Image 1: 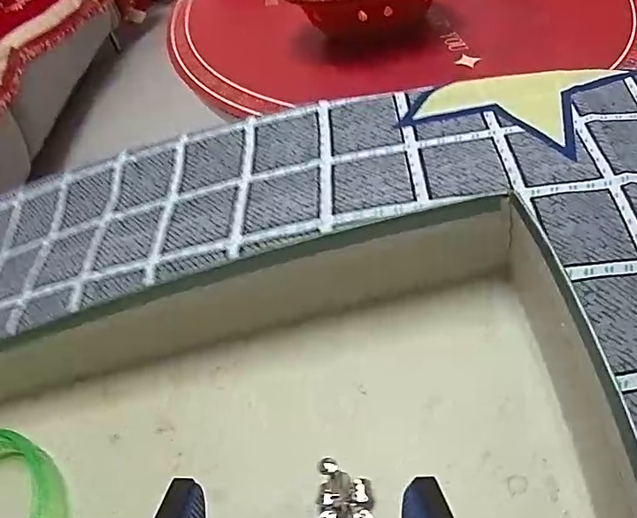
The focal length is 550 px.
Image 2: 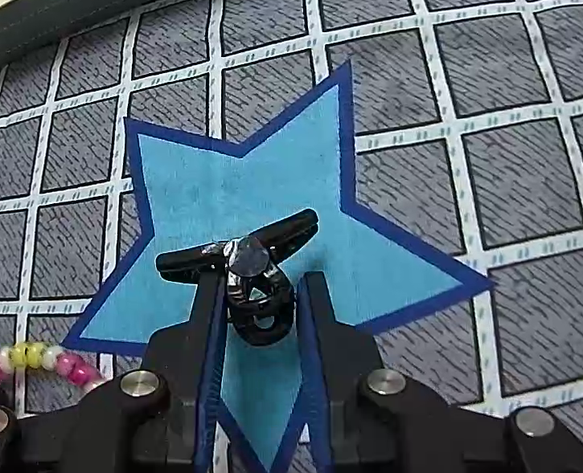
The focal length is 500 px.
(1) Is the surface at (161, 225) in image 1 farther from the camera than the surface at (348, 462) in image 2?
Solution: yes
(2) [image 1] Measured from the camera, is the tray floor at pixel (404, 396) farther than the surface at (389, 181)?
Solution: no
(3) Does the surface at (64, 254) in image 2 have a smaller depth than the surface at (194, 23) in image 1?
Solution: yes
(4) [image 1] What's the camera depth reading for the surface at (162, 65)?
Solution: 172.5 centimetres
